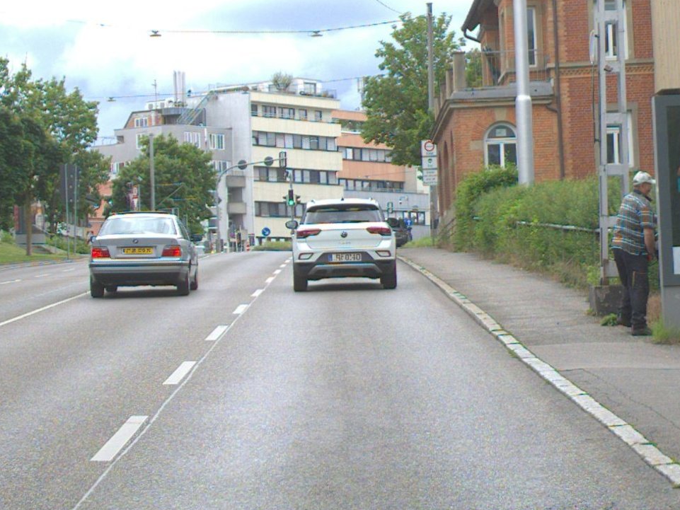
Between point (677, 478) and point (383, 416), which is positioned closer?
point (677, 478)

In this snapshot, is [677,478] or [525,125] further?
[525,125]

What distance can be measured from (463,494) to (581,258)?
2794cm

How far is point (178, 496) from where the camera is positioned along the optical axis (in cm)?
1258

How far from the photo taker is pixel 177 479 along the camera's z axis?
1327 cm

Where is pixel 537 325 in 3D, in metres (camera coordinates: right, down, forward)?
(2.29, 0.81, 28.12)

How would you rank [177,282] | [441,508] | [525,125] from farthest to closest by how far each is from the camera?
1. [525,125]
2. [177,282]
3. [441,508]

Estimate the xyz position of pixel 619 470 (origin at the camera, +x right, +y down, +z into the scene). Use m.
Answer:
(1.59, 1.22, 13.83)

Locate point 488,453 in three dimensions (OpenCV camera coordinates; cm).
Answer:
(90, 120, 1475)

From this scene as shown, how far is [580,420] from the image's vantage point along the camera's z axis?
55.5ft

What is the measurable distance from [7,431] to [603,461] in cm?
417

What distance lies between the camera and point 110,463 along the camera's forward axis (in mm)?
14055

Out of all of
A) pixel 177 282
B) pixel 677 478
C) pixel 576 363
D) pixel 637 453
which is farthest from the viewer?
pixel 177 282

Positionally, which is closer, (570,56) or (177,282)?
(177,282)

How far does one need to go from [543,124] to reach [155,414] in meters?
42.6

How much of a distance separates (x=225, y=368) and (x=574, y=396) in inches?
169

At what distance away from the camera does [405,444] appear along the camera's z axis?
15221 millimetres

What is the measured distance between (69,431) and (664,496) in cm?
487

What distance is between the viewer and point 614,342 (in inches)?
987

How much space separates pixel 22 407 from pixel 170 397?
1.23 m

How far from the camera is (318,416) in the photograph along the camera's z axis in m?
17.3

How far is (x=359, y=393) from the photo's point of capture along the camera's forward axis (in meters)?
19.3

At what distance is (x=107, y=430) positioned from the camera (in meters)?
16.1
